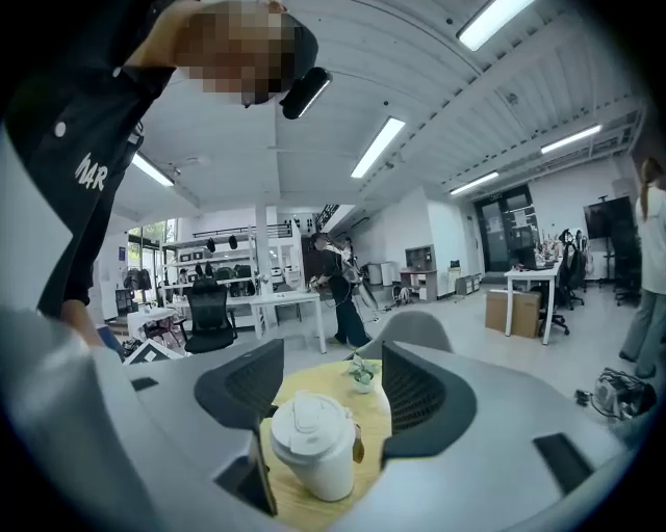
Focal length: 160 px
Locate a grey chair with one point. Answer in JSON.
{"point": [417, 331]}
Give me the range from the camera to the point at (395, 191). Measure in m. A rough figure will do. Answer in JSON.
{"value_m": 3.9}
